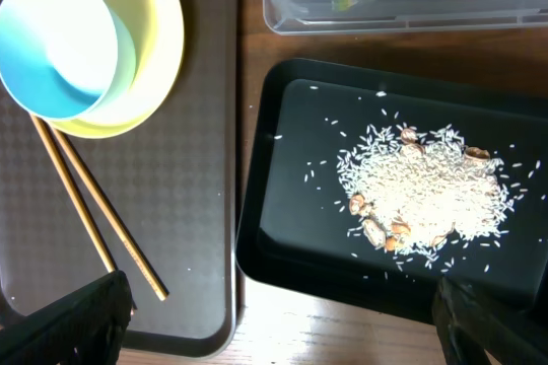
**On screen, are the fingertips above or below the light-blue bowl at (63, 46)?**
Below

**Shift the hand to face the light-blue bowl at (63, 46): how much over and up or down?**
Left: 213mm, up: 59mm

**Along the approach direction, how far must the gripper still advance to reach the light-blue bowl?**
Roughly 273mm

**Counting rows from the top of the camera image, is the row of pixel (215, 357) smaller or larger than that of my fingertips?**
Larger

